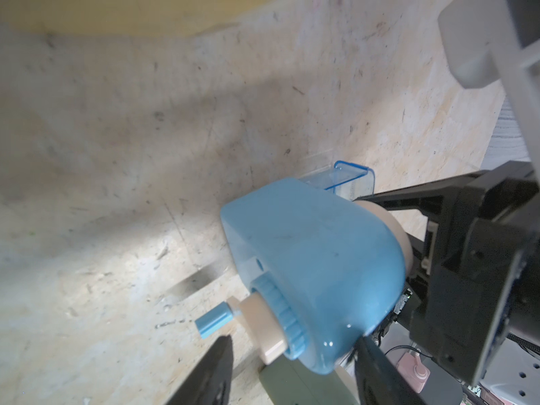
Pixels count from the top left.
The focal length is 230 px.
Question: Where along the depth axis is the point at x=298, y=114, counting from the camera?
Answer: Approx. 5.2 inches

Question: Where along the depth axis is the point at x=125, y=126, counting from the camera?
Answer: Approx. 3.5 inches

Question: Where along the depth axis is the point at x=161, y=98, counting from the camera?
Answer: Approx. 3.6 inches

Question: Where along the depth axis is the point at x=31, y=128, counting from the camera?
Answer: Approx. 3.0 inches

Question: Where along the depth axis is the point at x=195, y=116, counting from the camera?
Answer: Approx. 4.0 inches

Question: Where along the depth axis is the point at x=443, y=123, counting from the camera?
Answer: Approx. 10.3 inches

